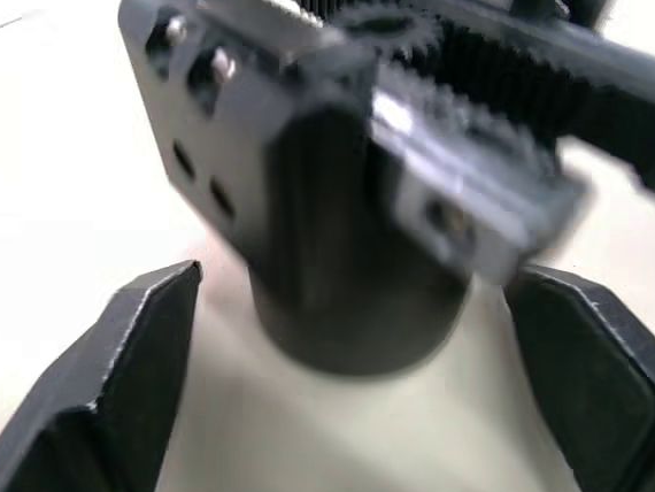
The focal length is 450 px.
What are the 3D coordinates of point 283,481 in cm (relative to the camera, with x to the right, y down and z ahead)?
(-0.8, 4.2, 8.0)

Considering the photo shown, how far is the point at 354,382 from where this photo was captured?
0.306 ft

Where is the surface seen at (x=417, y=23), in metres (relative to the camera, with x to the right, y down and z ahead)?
(0.012, -0.030, 0.061)

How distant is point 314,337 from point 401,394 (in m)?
0.021

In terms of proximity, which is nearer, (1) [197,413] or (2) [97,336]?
(2) [97,336]

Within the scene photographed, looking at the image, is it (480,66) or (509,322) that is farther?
(509,322)

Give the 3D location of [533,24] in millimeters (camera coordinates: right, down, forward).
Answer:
(26, -28, 58)

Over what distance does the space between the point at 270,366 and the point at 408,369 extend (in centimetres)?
2.9

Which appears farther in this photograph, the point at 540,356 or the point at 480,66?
the point at 540,356

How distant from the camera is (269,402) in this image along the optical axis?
89mm

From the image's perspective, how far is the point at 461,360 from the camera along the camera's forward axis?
96mm

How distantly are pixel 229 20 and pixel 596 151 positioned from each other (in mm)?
52

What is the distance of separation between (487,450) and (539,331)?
0.024m

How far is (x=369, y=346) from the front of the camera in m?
0.088

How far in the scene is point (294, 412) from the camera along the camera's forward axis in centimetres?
8.8

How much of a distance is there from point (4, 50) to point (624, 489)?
0.853 ft

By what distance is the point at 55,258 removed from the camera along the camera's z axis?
0.114 meters

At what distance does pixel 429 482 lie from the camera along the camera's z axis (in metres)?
0.080

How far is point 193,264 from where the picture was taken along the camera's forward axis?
0.096 m

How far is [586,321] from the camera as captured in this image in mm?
71

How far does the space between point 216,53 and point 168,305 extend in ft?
0.145
